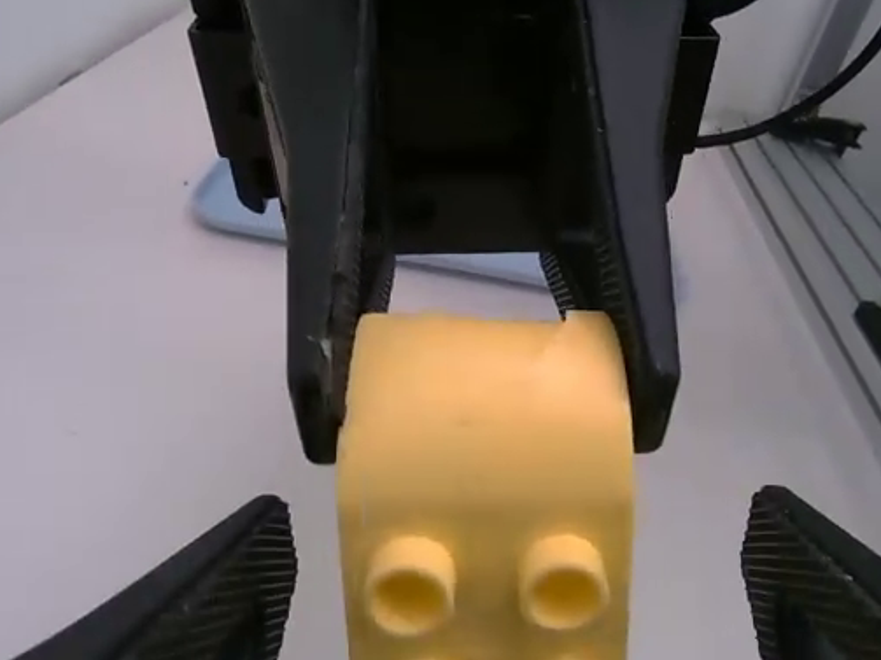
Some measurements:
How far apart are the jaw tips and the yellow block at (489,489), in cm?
about 2.7 cm
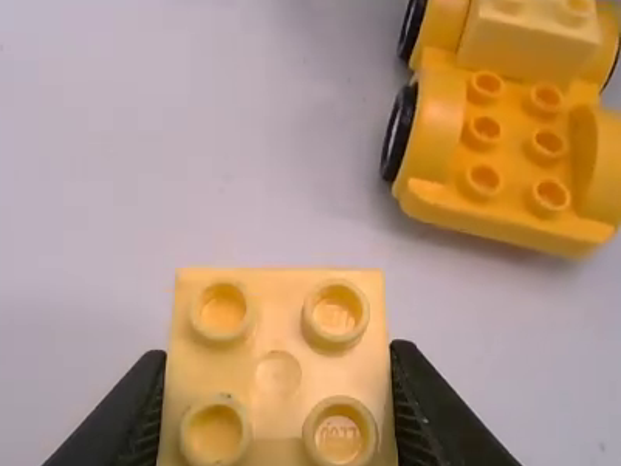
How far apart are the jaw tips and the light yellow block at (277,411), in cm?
about 1.4 cm
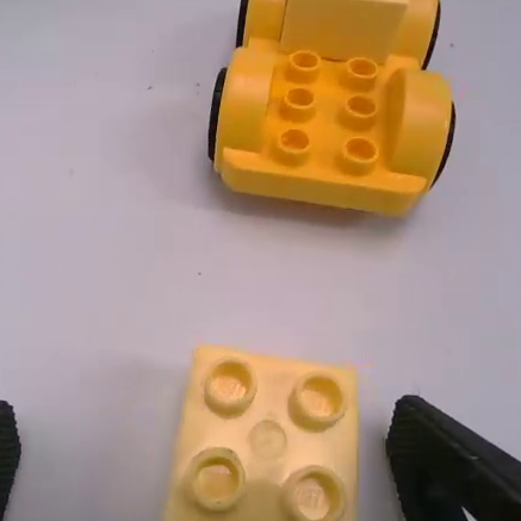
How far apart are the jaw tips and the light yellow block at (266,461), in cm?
about 2.0 cm
